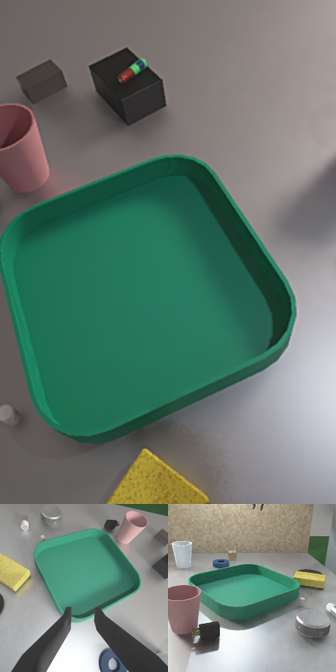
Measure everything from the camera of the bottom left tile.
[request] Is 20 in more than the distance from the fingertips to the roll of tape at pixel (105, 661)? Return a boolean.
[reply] true
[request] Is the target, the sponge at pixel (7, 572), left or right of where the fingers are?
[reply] Pretty sure it's left.
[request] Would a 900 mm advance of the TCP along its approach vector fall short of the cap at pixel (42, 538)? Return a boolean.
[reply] false
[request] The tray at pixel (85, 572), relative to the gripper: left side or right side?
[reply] Right, no doubt.
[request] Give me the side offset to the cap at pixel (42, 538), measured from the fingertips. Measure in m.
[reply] Maybe 0.121 m left.
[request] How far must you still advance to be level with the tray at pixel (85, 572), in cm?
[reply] About 32.7 cm.
